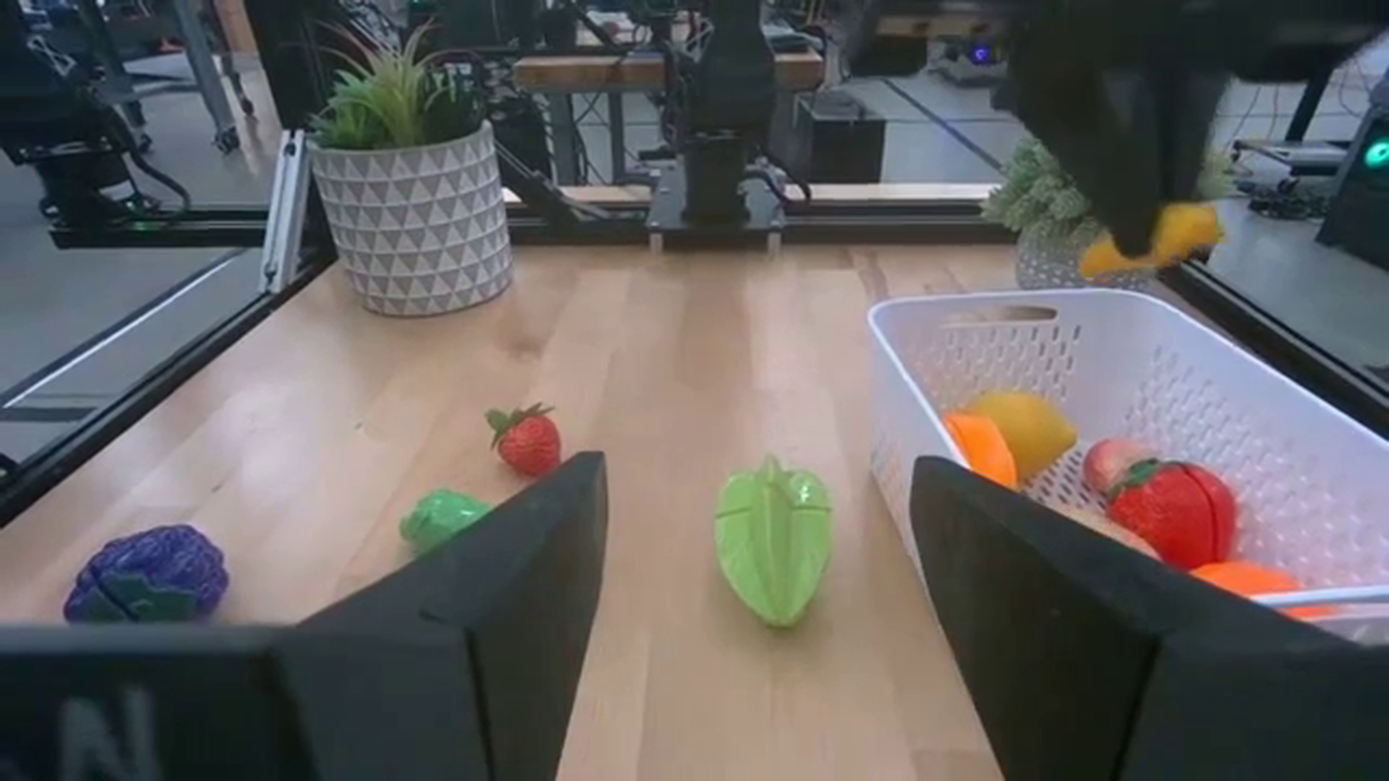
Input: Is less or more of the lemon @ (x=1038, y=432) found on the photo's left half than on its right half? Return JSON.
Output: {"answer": "less"}
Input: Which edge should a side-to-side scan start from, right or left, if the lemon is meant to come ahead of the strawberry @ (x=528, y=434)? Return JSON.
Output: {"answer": "right"}
